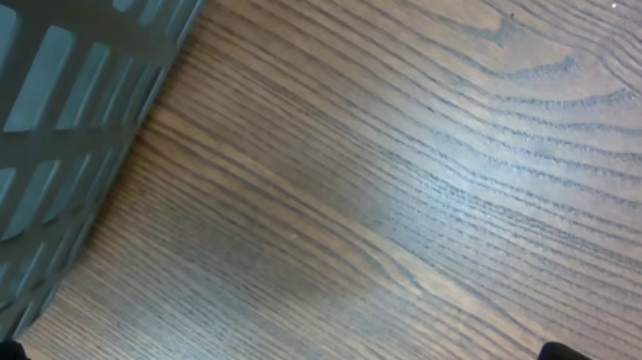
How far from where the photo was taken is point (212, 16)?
0.242 meters

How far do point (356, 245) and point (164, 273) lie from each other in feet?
0.350

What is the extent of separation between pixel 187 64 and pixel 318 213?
0.104 metres

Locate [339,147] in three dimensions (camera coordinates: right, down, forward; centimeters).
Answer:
(0.9, -1.6, 24.7)

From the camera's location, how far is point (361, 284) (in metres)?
0.253

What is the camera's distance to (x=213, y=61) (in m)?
0.244

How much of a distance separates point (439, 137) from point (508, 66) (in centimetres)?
4.7

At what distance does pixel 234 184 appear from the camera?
249mm

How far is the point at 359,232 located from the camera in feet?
0.823

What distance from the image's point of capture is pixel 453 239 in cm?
25.1

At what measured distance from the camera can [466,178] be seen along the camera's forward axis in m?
0.248

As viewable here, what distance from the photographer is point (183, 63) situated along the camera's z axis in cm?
24.4

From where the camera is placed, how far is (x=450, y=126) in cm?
24.6

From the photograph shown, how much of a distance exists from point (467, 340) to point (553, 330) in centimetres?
4.4

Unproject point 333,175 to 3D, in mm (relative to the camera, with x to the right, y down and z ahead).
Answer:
(6, -2, 248)

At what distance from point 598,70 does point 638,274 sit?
10.4 cm

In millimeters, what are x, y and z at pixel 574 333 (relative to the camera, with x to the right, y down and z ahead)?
(131, 80, 255)

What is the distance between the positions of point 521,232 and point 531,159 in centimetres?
3.7
